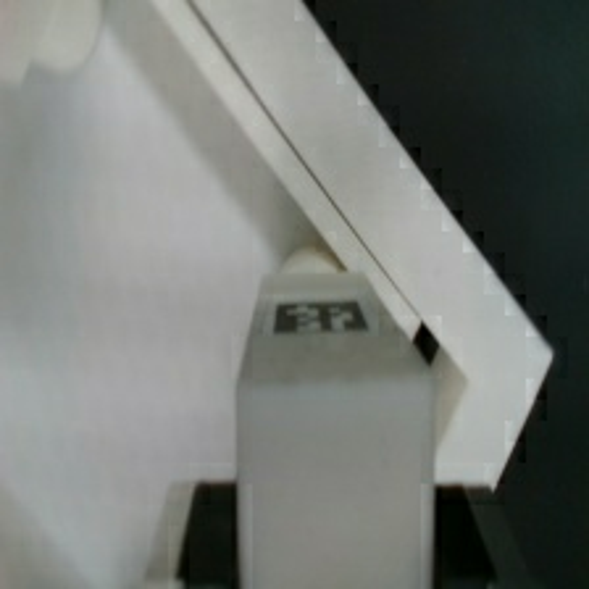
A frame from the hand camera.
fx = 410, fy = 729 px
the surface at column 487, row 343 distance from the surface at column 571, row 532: 3 inches
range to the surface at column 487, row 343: 5 inches
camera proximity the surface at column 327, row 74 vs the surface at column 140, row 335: The surface at column 327, row 74
